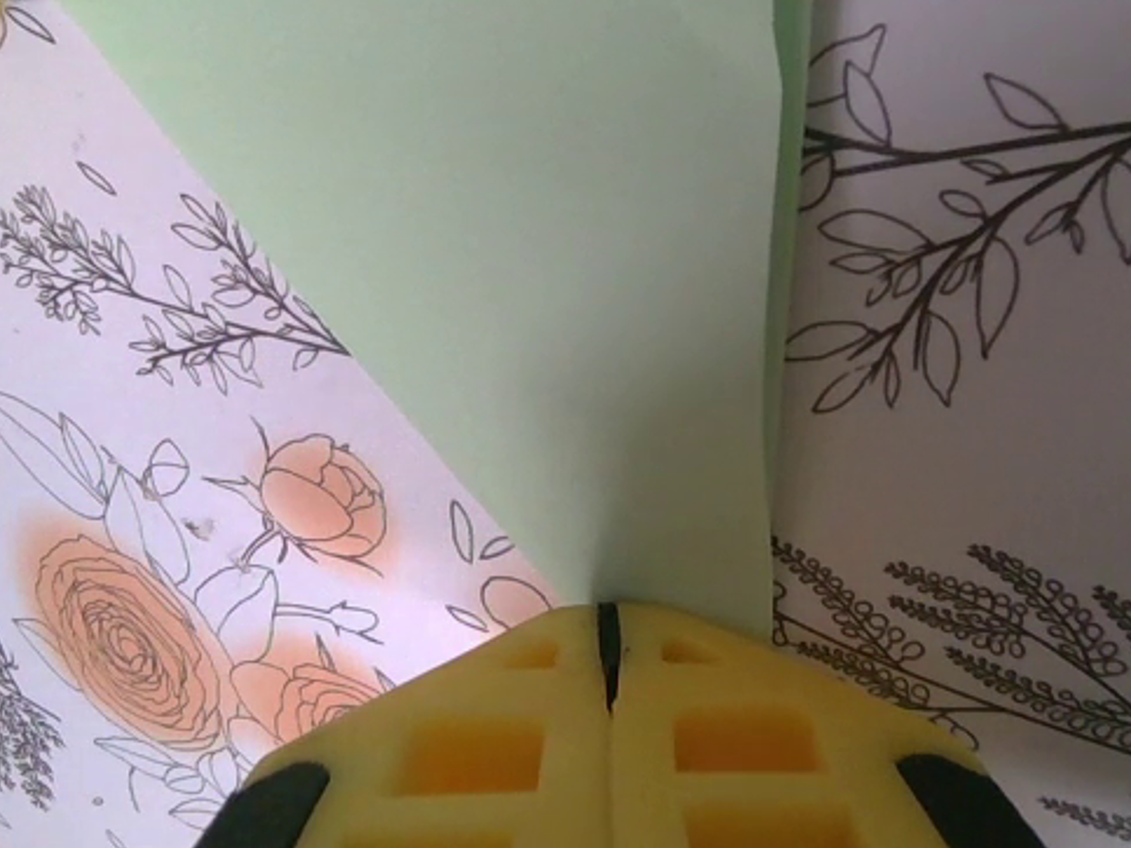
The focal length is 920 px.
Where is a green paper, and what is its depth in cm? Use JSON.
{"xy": [439, 1], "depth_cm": 7.6}
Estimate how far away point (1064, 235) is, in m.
0.063
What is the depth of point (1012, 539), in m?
0.073
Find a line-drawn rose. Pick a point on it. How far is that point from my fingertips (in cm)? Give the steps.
Where the fingertips would meet: at (611, 652), depth ≈ 9.3 cm
Line-drawn rose: at (127, 633), depth ≈ 13.5 cm
Ahead = object depth − fingertip depth = 13.5 − 9.3 = 4.2 cm
Right of the fingertips ≈ -7.1 cm
Down from the fingertips ≈ 1.3 cm
Straight-line distance = √(ahead² + right² + down²) = √(4.2² + (-7.1)² + 1.3²) = 8.4 cm
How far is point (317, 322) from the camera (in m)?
0.095
